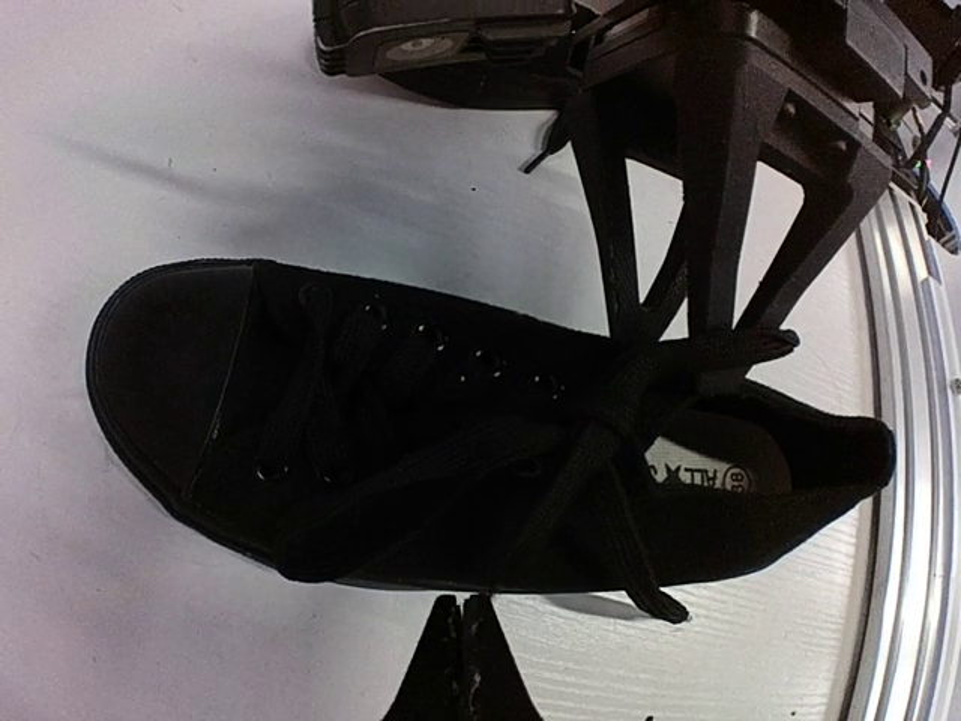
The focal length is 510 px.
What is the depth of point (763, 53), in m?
0.077
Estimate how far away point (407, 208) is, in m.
0.203
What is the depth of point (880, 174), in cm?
9.4
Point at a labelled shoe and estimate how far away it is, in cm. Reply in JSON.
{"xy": [349, 428], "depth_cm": 12.4}
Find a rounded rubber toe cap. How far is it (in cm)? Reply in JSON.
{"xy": [168, 329], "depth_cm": 12.4}
